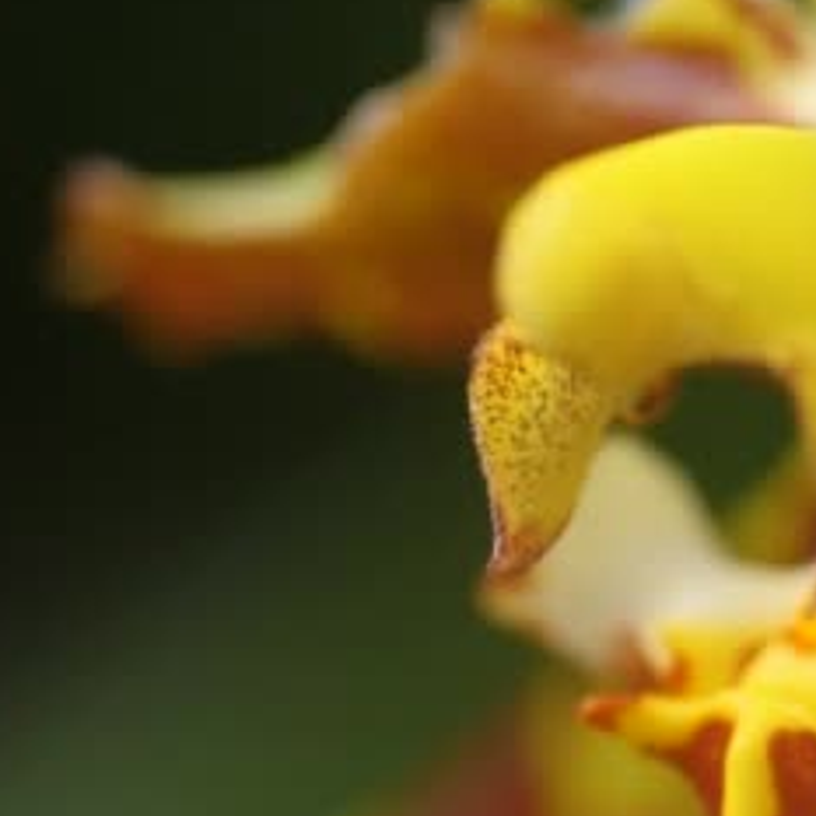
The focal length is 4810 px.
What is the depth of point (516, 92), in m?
0.074
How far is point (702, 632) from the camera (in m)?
0.066
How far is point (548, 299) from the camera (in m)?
0.062
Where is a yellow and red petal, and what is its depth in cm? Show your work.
Position in the image: (425, 169)
Edge pixels: (89, 302), (782, 1)
Apparent span = √((782 - 89)² + (302 - 1)²) = 756 px
Physical span ≈ 1.2 cm
Distance = focal length · physical span / apparent span = 4810 · 1.2 / 756 = 7.6 cm
